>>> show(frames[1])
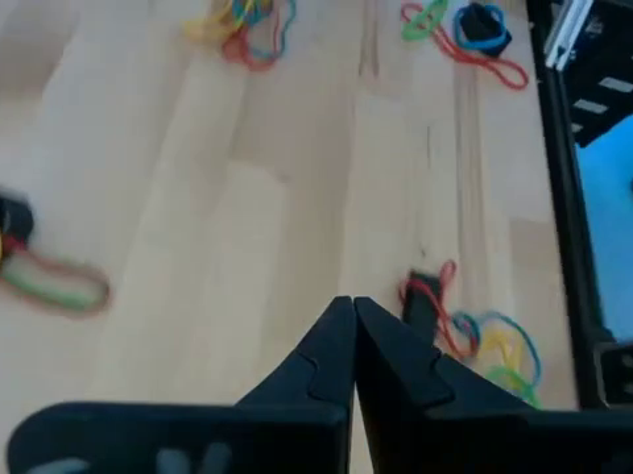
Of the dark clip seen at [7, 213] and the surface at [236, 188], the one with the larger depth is the surface at [236, 188].
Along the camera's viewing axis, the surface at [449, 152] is 37.5 cm out.
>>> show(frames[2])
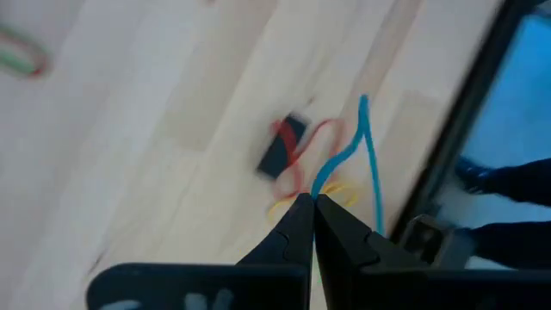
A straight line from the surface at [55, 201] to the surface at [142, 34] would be 15.8 cm long.
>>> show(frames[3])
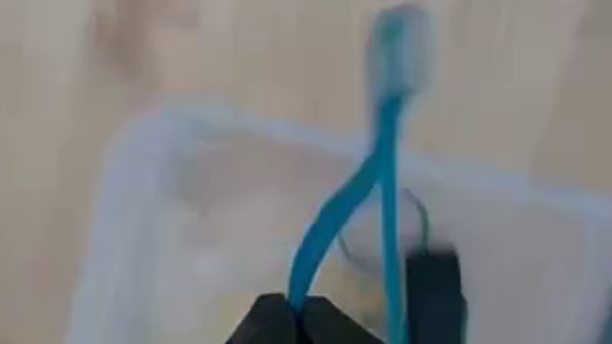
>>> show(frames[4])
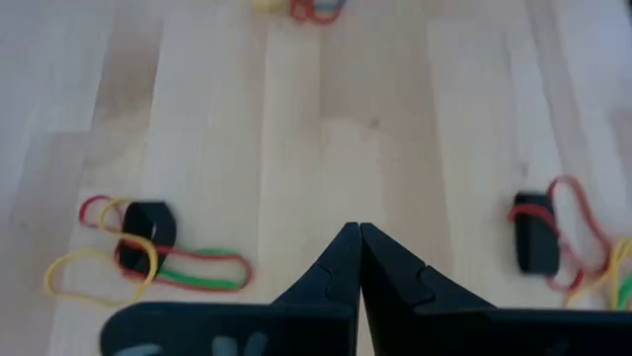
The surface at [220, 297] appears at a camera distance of 22.4 cm.
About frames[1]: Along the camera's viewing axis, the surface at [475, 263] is 33.7 cm out.
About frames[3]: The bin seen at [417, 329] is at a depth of 27.9 cm.
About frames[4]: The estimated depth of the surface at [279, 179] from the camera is 24.7 cm.
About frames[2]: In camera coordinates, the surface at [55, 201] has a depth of 23.2 cm.
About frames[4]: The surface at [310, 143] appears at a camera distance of 25.4 cm.
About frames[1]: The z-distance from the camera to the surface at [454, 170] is 36.9 cm.
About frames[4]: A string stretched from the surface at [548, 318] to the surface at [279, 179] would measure 22.1 cm.
